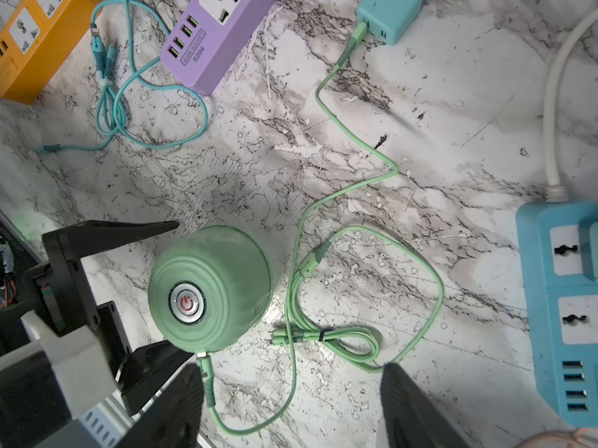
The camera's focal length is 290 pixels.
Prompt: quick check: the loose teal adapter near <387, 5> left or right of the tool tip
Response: right

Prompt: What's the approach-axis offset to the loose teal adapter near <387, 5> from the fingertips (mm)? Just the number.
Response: 219

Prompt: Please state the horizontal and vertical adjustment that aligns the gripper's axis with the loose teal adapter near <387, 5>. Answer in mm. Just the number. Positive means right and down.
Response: [74, -126]

